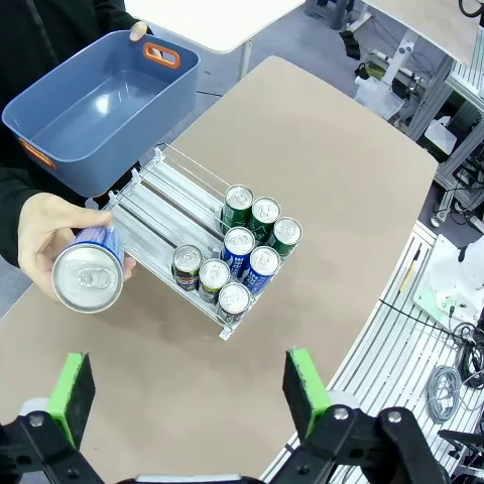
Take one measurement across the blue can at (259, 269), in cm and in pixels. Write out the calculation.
Real span ≈ 4.3 cm
Opposite edges: (249, 264), (272, 276)
Apparent span = sqrt((272 - 249)^2 + (276 - 264)^2) = 26 px
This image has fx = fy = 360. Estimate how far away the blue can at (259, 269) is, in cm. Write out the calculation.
Distance from the camera = focal length * real span / apparent span = 360 * 4.3 / 26 = 59.5 cm
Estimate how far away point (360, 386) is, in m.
0.760
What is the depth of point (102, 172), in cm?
48.5
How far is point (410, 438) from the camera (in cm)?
7.9
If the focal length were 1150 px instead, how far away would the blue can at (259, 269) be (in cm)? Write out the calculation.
Distance from the camera = focal length * real span / apparent span = 1150 * 4.3 / 26 = 190.2 cm
